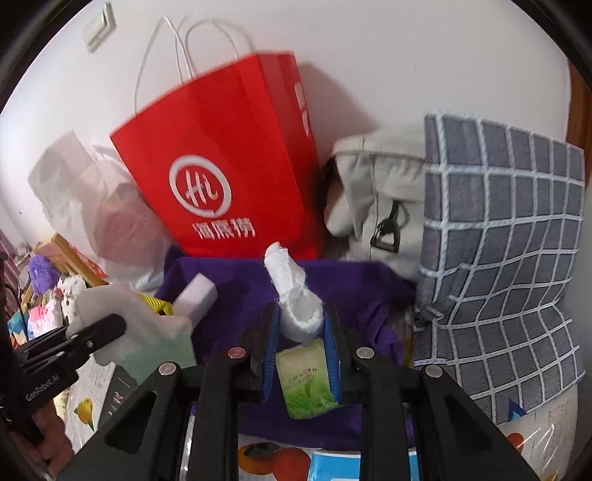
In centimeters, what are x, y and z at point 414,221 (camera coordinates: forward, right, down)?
(21.2, 11.6, -3.1)

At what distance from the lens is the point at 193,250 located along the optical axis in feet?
1.106

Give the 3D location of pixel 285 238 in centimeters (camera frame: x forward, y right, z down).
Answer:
(27.5, -1.8, -1.6)

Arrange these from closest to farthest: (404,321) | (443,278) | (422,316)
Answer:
(443,278) → (422,316) → (404,321)

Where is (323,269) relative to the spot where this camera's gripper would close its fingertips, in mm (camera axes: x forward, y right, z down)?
(149, 26, -15)

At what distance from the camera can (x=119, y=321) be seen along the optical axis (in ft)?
0.430

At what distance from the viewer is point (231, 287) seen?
32.1 centimetres

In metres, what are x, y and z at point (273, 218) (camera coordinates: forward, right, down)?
(0.255, -0.031, -0.037)

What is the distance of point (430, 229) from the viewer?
0.521 ft

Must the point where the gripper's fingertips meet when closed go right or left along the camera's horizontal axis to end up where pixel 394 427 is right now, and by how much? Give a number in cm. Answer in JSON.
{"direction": "right", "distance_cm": 2.2}

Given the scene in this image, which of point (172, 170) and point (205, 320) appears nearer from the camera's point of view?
point (172, 170)

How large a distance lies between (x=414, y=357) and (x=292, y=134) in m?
0.252

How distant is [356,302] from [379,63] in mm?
296

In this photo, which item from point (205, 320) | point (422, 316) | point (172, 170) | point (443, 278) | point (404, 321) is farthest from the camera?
point (205, 320)

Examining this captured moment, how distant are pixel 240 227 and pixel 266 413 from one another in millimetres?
217

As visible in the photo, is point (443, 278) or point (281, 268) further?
point (443, 278)

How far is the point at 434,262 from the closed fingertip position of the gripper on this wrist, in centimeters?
11.8

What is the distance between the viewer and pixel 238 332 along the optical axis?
27.4cm

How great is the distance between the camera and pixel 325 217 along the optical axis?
0.280 meters

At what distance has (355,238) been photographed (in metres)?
0.279

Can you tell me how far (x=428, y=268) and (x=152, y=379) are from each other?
0.197 meters

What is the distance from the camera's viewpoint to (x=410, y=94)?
0.712 ft

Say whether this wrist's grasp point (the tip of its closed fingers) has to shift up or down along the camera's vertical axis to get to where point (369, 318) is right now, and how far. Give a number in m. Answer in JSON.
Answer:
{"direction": "down", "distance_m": 0.034}

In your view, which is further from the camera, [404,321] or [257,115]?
[404,321]

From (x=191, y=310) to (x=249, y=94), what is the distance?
0.250 m

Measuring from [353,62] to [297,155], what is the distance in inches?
5.91

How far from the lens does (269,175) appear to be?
215 millimetres
